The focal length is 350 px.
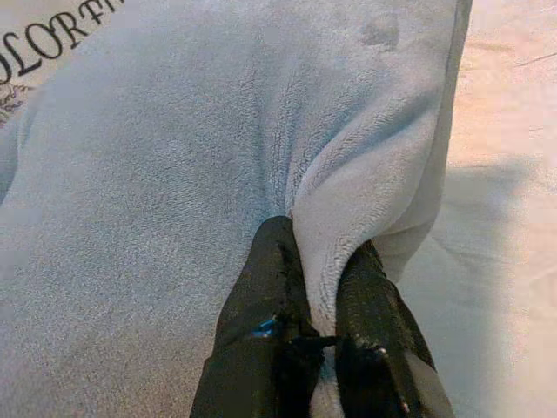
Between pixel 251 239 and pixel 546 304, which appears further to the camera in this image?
pixel 546 304

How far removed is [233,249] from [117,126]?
55 millimetres

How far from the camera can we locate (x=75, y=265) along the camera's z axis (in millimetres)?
91

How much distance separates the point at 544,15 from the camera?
0.521 meters

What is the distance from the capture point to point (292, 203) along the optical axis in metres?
0.097

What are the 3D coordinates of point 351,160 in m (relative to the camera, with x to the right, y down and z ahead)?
(0.019, -0.012, 0.092)

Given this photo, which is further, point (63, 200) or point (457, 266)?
point (457, 266)

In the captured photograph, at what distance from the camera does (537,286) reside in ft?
0.814

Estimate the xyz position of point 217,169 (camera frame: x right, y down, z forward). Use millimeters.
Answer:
(-19, -11, 106)

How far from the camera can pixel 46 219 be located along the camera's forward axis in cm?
9.8

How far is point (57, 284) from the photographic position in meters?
0.088

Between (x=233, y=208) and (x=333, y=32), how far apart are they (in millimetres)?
67

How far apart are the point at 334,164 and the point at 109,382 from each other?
0.074m

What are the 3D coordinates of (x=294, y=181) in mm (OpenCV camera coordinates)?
(4, -7, 100)

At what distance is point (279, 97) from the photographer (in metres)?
0.109

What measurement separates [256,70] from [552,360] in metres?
0.244

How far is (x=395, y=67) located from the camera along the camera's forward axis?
0.107m

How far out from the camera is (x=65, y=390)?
0.251 ft

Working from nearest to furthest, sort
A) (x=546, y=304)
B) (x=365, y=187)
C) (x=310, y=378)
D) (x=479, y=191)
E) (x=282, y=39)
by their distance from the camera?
(x=310, y=378) < (x=365, y=187) < (x=282, y=39) < (x=546, y=304) < (x=479, y=191)

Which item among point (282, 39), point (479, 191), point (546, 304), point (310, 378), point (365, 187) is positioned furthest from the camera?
point (479, 191)

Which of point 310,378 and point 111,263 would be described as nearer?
point 310,378

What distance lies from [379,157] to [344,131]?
0.013m

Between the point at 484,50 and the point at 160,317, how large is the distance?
60.9 centimetres
